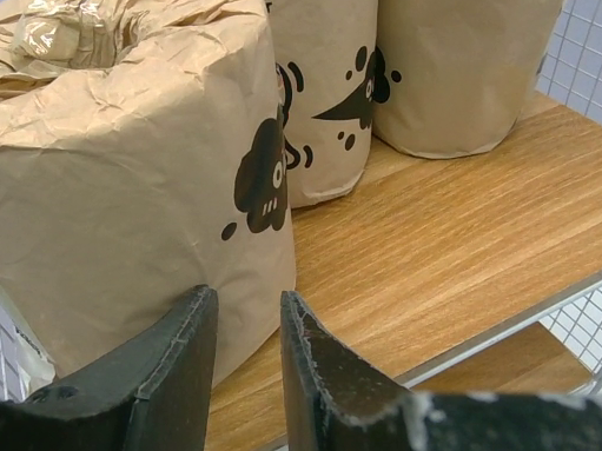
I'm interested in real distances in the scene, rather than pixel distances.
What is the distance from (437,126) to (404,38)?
4.7 centimetres

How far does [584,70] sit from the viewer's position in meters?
0.282

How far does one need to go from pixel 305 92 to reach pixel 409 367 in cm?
10.9

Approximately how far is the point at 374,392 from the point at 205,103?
7.2cm

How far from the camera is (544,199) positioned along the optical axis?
0.241 meters

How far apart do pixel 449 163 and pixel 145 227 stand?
18.5 centimetres

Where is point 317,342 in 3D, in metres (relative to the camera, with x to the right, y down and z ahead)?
(0.003, 0.023, 0.099)

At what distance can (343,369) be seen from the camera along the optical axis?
8.6 cm

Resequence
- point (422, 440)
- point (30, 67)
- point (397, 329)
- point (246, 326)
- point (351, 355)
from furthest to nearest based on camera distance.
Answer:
point (397, 329)
point (246, 326)
point (30, 67)
point (351, 355)
point (422, 440)

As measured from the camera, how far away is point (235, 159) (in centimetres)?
12.9

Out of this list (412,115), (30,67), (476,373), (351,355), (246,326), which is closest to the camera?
(351,355)

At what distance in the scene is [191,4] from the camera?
0.436 ft

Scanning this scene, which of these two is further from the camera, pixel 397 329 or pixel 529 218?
pixel 529 218

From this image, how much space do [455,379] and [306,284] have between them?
0.189 m

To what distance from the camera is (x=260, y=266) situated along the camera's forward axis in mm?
162

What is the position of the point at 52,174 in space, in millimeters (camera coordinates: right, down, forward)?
(-52, -11, 103)

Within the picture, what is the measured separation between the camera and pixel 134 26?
13.6 centimetres

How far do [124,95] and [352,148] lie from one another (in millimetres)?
139

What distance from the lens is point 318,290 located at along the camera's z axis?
0.210 meters

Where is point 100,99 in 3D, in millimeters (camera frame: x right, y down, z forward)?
(-43, -27, 107)

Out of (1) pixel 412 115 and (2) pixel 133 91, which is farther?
(1) pixel 412 115

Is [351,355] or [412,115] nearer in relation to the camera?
[351,355]

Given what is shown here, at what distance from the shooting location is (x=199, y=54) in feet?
0.376
